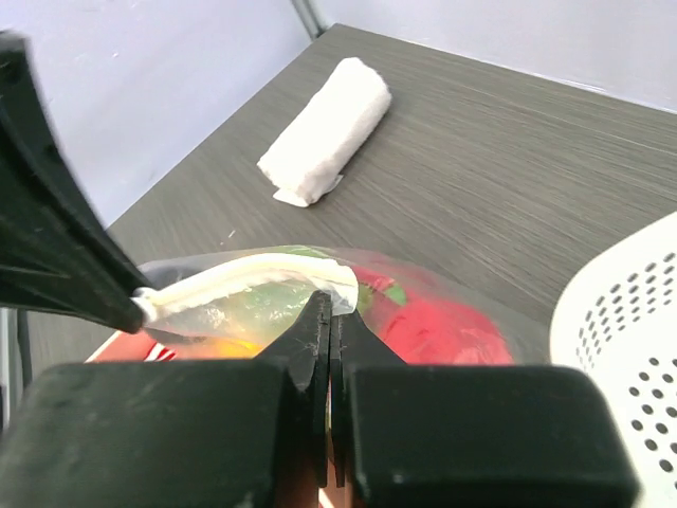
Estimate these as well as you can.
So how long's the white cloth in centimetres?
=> 19.2 centimeters
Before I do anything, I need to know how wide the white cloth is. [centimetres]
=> 7.8 centimeters
